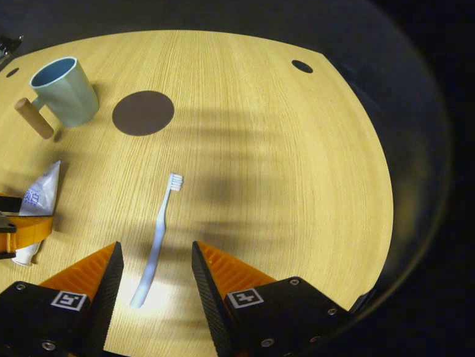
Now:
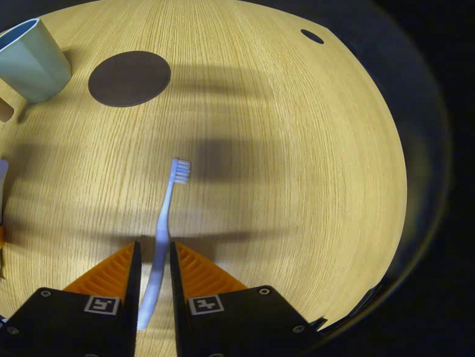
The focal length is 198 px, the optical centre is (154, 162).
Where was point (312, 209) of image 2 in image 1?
[280, 214]
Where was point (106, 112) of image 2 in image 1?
[125, 138]
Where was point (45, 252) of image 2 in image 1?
[69, 240]
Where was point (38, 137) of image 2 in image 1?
[72, 153]
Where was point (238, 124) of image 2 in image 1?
[221, 150]
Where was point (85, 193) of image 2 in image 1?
[107, 196]
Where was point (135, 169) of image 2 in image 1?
[144, 180]
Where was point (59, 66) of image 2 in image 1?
[90, 99]
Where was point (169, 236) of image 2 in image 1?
[165, 228]
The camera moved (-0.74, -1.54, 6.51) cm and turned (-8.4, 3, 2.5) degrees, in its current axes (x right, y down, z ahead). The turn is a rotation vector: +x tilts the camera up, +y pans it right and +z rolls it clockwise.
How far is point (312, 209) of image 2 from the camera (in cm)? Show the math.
Match in image 1: (280, 214)
Lens distortion: too large to triangulate
Depth ≈ 12.8 cm
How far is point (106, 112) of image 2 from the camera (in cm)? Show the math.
Match in image 1: (125, 138)
Lens distortion: too large to triangulate
Depth ≈ 17.6 cm
